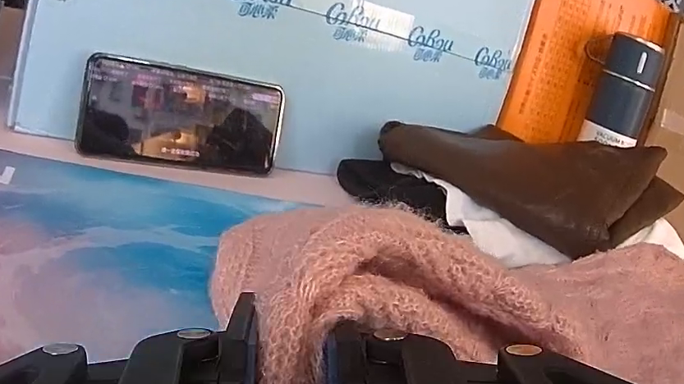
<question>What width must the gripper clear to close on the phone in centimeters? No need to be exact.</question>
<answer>7cm</answer>
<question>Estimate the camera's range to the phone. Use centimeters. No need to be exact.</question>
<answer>45cm</answer>
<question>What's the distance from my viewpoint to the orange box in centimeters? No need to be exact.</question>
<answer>62cm</answer>
